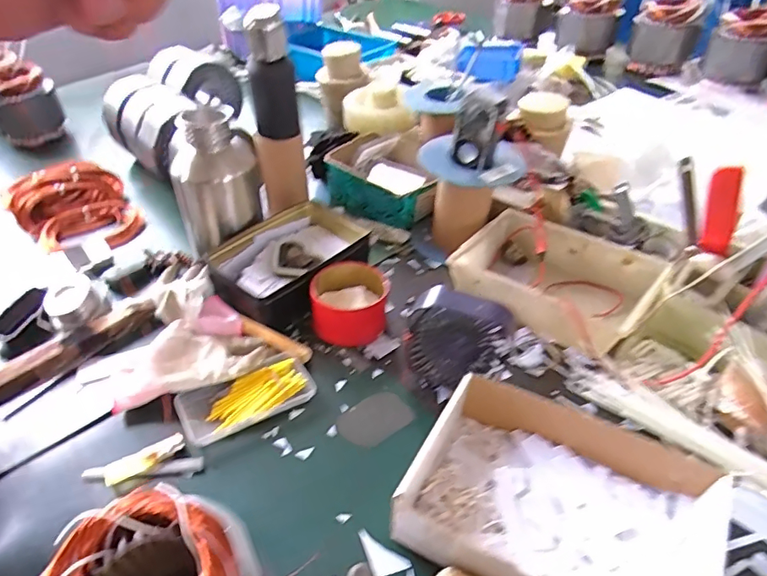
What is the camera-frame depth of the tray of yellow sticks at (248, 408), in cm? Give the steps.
Edge pixels: (181, 424), (312, 379)
Physical size parallel to the image plane ≈ 16.8 cm
Size in pixels = √((312 − 181)² + (424 − 379)²) = 139 px
Focal length ≈ 490 px
Depth = focal length × physical size ÷ size in pixels = 490 × 16.8 ÷ 139 = 59.2 cm
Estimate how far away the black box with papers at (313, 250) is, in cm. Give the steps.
Edge pixels: (236, 311), (345, 215)
Physical size parallel to the image plane ≈ 22.0 cm
Size in pixels = √((345 − 236)² + (311 − 215)²) = 145 px
Depth = focal length × physical size ÷ size in pixels = 490 × 22.0 ÷ 145 = 74.3 cm
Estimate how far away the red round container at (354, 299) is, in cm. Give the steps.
Edge pixels: (349, 261), (349, 348)
Physical size parallel to the image plane ≈ 12.2 cm
Size in pixels = 348 − 261 = 87 px
Depth = focal length × physical size ÷ size in pixels = 490 × 12.2 ÷ 87 = 68.7 cm
